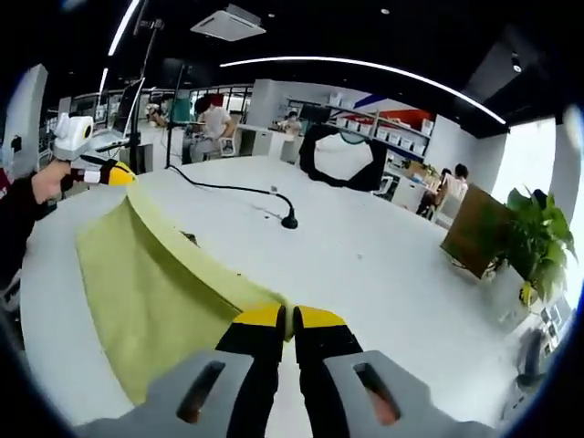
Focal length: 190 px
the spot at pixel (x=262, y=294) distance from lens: 131 mm
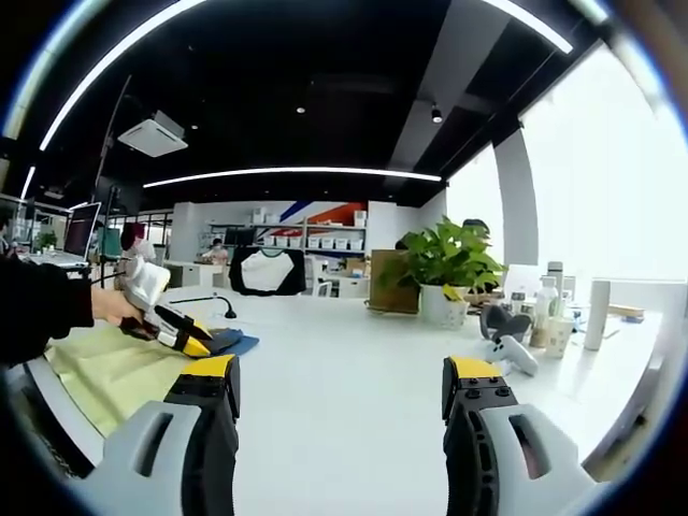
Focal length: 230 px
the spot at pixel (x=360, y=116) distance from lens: 2767 mm
